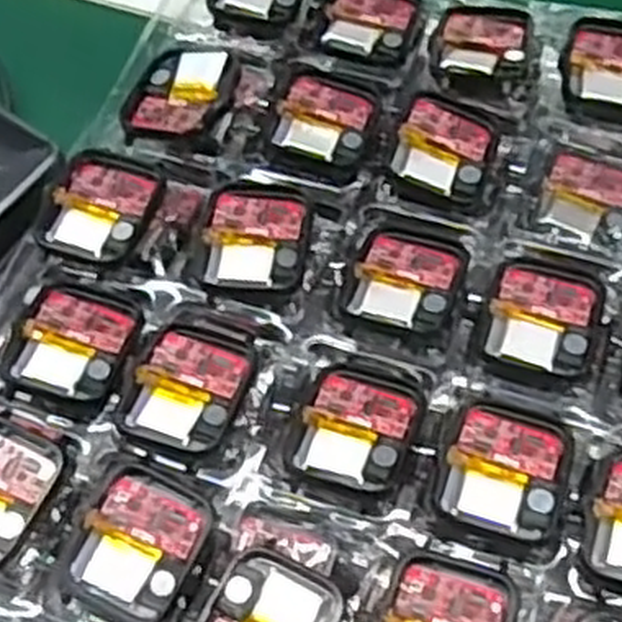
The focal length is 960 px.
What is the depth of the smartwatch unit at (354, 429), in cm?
29.9
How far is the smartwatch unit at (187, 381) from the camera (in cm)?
30.6
